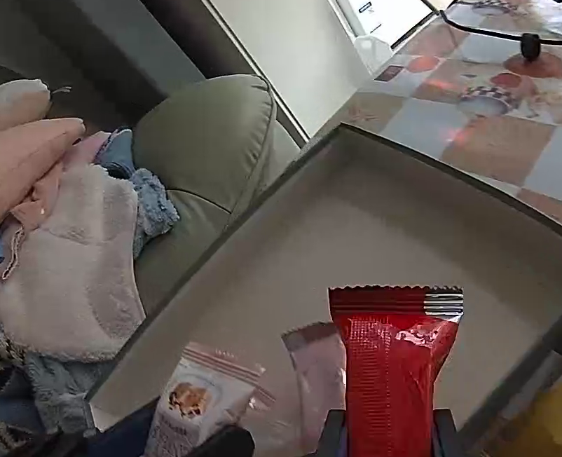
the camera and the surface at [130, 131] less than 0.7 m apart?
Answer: no
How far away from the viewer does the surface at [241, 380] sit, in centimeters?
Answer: 16.5 cm
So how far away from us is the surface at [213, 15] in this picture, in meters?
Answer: 0.841 m
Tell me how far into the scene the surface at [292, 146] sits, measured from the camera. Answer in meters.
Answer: 0.763 m
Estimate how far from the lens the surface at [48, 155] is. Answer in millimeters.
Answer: 675 mm
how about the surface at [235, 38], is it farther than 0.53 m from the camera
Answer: yes
